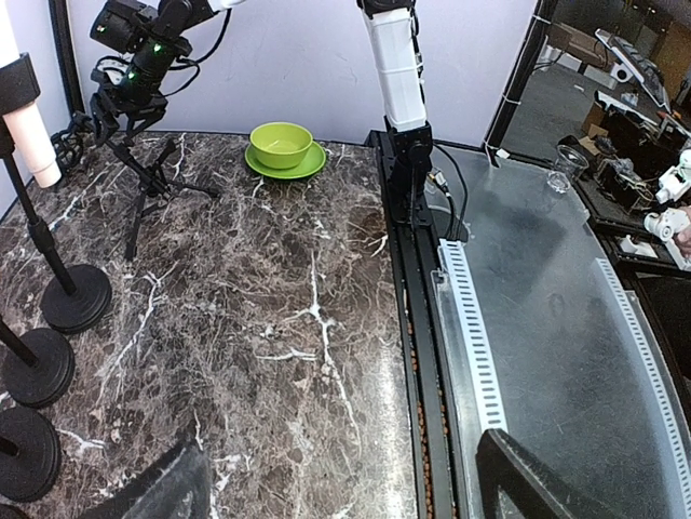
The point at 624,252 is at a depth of 649 mm.
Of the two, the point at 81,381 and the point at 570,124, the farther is the point at 570,124.
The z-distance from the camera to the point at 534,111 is 3109 mm.
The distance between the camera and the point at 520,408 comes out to 413 mm.
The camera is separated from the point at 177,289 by 464 mm.
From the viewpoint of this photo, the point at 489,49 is 647 mm away.
